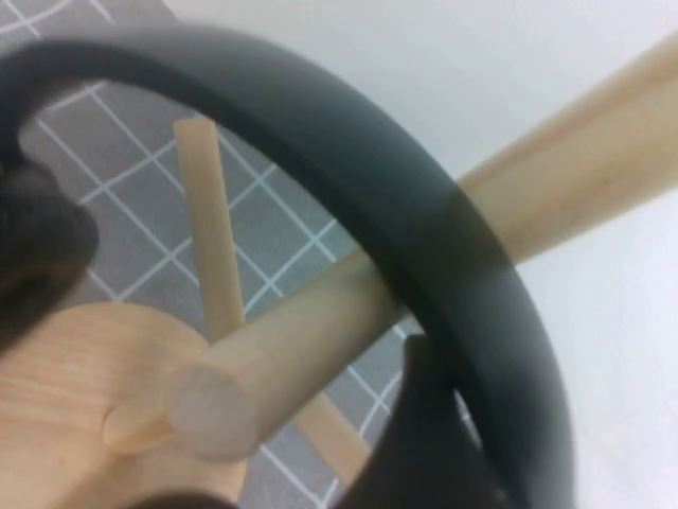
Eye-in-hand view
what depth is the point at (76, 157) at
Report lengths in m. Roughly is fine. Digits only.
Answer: 0.34
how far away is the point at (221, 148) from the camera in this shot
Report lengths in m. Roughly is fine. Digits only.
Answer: 0.40
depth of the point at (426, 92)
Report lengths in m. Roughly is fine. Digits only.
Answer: 0.37
